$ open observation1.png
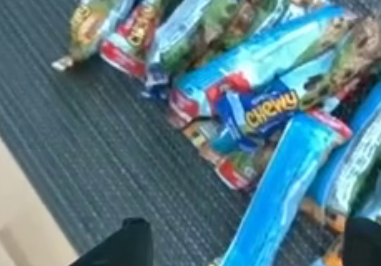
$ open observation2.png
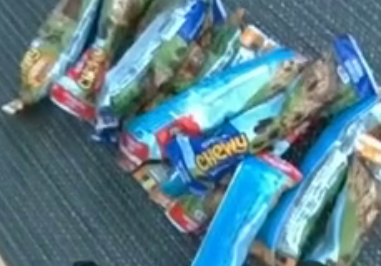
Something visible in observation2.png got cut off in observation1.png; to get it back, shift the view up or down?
up
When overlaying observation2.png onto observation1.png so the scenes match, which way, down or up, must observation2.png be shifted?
up
